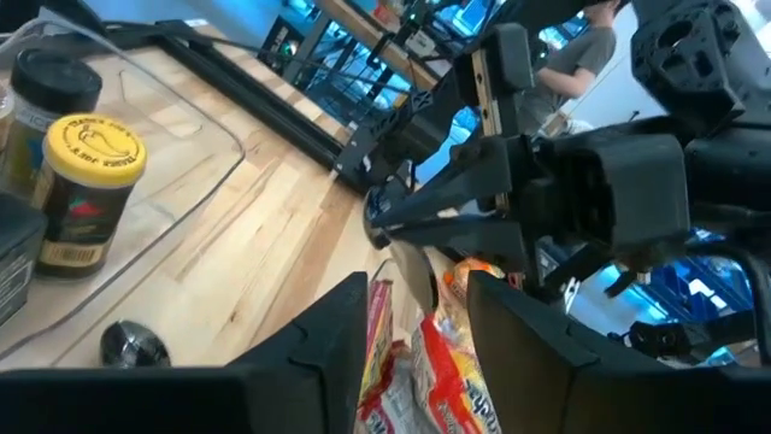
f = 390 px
Q: What about the yellow-lidded jar at (94, 152), within 43 cm of the jaw tips? Write 1 for yes and 0 for no.
A: 1
